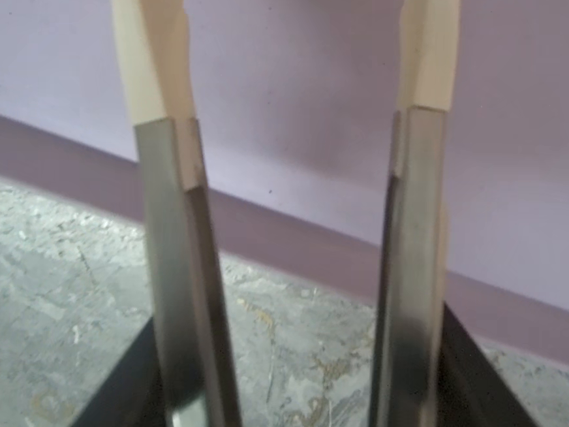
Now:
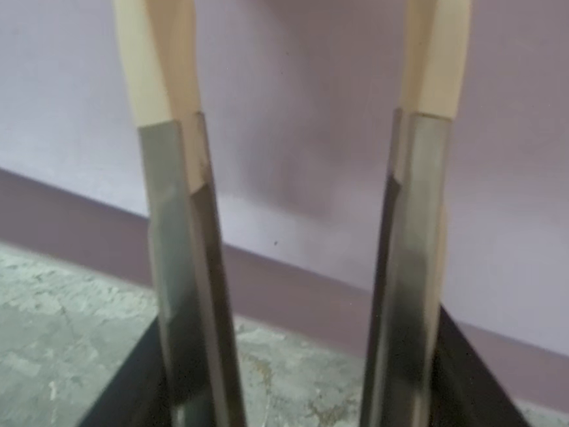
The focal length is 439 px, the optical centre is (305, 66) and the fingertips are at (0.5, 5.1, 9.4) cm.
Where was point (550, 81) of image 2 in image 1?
[530, 26]
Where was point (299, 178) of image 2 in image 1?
[298, 132]
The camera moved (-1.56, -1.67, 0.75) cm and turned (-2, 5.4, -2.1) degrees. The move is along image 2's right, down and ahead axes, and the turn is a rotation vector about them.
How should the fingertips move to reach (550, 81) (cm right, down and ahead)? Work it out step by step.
Match in image 1: (530, 26)
Lens distortion: small
Corrected for the turn = (530, 26) rotated by (2, -5.4, 2.1) degrees = (482, 20)
Parallax in x = 482 - 550 = -68 px
Pixels from centre = 482 - 305 = 177 px
Depth = (focal length × move right - pixels from centre × move ahead) / parallax = (439 × (-1.56) - 177 × 0.75) / (-68) = (-684.84 - 132.75) / (-68) = -817.59 / (-68) = 12.0 cm
Right of the camera = (x - centre x) × depth / focal length = (550 - 305) × 12.0 / 439 = 6.7 cm
Down from the camera = (y - centre y) × depth / focal length = (81 - 66) × 12.0 / 439 = 0.4 cm
From the fingertips = (right, down, depth) - fingertips = (6.7, 0.4, 12.0) - (0.5, 5.1, 9.4) = (6.2, -4.7, 2.6) cm
Is that point where the fingertips would close? no
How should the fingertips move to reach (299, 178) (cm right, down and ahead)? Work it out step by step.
Match in image 1: (298, 132)
Lens distortion: small
Corrected for the turn = (298, 132) rotated by (2, -5.4, 2.1) degrees = (254, 116)
Parallax in y = 116 - 178 = -62 px
Pixels from centre = 116 - 66 = 50 px
Depth = (focal length × move down - pixels from centre × move ahead) / parallax = (439 × (-1.67) - 50 × 0.75) / (-62) = (-733.13 - 37.5) / (-62) = -770.63 / (-62) = 12.4 cm
Right of the camera ≈ -0.2 cm
Down from the camera ≈ 3.0 cm
From the fingertips = (right, down, depth) - fingertips = (-0.2, 3.0, 12.4) - (0.5, 5.1, 9.4) = (-0.7, -2.1, 3.0) cm
Is that point where the fingertips would close? no
